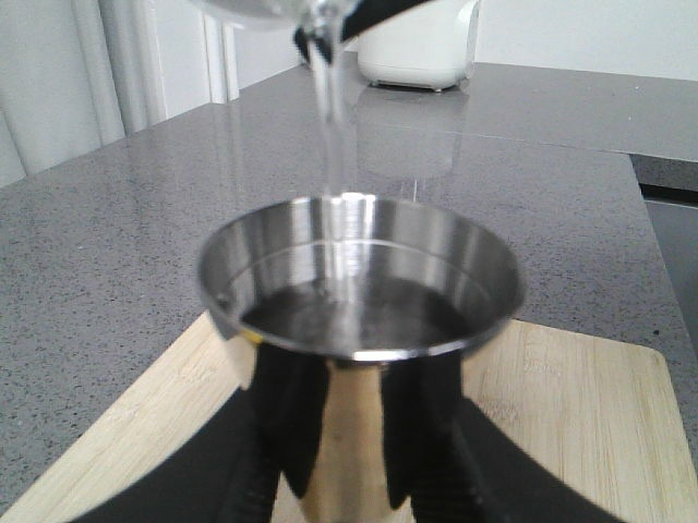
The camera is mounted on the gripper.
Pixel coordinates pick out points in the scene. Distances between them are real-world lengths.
Give me the direct distance from the spot at (275, 179) to the spot at (490, 219). No need to be exact. Reply in plain English.
Answer:
A straight line from the spot at (275, 179) to the spot at (490, 219) would be 24 cm long.
please estimate depth for the spot at (219, 455)
No need to be exact. Reply in plain English.
Answer:
Looking through the camera, the spot at (219, 455) is about 7 cm away.
Work out how far the spot at (219, 455) is from the spot at (173, 420). No need to be exact. Reply in plain English.
Answer:
The spot at (219, 455) and the spot at (173, 420) are 22 cm apart.
depth of the spot at (275, 179)
No need to be exact. Reply in plain English.
Answer:
The z-distance from the camera to the spot at (275, 179) is 60 cm.
What is the Euclidean distance between the spot at (413, 262) and the spot at (525, 343)? No need to be exact. Reply in plain English.
Answer:
The spot at (525, 343) lies at a distance from the spot at (413, 262) of about 26 cm.
Which object lies further away from the lens, the spot at (413, 262) or the spot at (79, 410)? Reply in plain English.
Answer:
Of the spot at (413, 262) and the spot at (79, 410), the one sitting further away is the spot at (79, 410).
Figure out whether the spot at (490, 219) or the spot at (173, 420) is nearer the camera. Reply in plain English.
Answer:
In the depth comparison of the spot at (173, 420) and the spot at (490, 219), the closer one is the spot at (173, 420).
distance from camera to the spot at (525, 343)? No need to be exact. Reply in plain English.
Answer:
The distance between the lens and the spot at (525, 343) is 33 cm.
